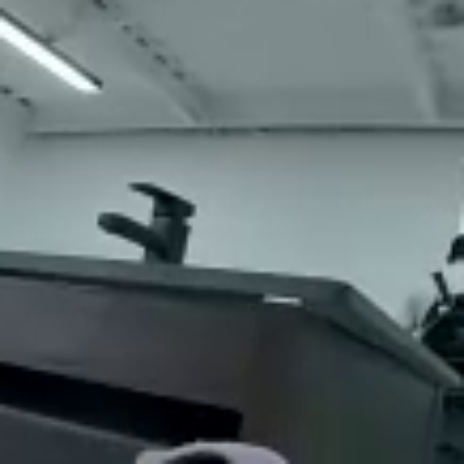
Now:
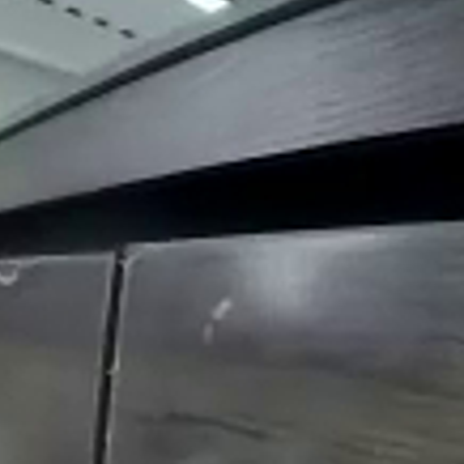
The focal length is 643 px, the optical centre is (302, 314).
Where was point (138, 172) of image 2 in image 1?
out of view
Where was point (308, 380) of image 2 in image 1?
out of view
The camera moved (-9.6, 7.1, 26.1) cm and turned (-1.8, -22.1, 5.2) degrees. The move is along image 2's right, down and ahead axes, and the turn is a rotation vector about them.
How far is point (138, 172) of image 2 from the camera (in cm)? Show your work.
Match in image 1: out of view, so can't triangulate
Estimated depth: about 26.7 cm
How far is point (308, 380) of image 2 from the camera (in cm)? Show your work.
Match in image 1: out of view, so can't triangulate
Estimated depth: about 19.3 cm
